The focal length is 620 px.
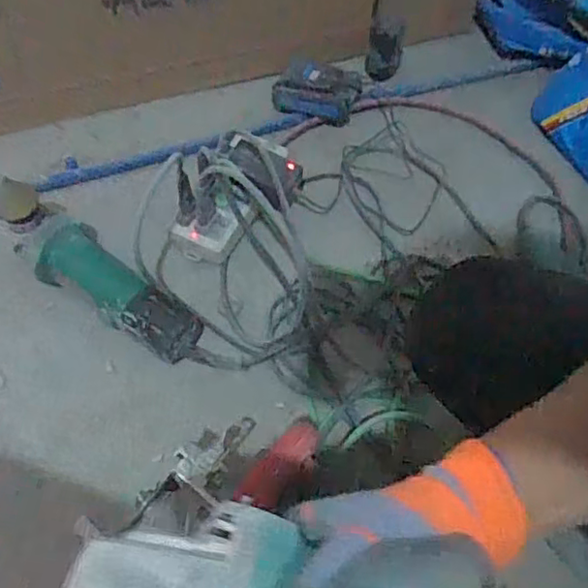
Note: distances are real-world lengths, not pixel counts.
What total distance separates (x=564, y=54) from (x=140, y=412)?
0.710 meters

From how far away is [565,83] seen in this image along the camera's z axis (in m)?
0.828

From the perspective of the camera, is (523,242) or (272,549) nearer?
(272,549)

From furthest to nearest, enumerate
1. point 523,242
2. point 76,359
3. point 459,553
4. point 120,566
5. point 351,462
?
1. point 523,242
2. point 76,359
3. point 351,462
4. point 459,553
5. point 120,566

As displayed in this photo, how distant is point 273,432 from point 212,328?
5.28 inches

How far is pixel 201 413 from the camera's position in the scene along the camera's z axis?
0.655 metres

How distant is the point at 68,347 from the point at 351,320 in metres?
0.313

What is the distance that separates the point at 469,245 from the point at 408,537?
21.01 inches

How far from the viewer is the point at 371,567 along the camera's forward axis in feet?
0.865

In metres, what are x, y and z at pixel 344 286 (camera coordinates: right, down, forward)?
(0.057, -0.009, 0.712)

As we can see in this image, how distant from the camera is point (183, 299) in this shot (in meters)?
0.708

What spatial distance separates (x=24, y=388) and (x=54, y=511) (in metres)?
0.134

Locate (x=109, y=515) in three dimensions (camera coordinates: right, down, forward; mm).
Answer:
(-177, 213, 599)

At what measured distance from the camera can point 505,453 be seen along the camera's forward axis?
12.66 inches

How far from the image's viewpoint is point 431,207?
785 millimetres

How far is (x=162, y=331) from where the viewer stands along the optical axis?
0.636m

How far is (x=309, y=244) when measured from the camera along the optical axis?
73.3 centimetres

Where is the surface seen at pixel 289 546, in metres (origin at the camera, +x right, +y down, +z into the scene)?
(-0.002, 0.107, 0.266)

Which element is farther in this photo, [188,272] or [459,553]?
[188,272]

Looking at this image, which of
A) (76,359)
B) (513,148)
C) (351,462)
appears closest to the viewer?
(351,462)

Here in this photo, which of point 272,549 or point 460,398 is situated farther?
point 460,398

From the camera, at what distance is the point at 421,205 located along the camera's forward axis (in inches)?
30.92

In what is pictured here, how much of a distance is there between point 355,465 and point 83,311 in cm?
34.0
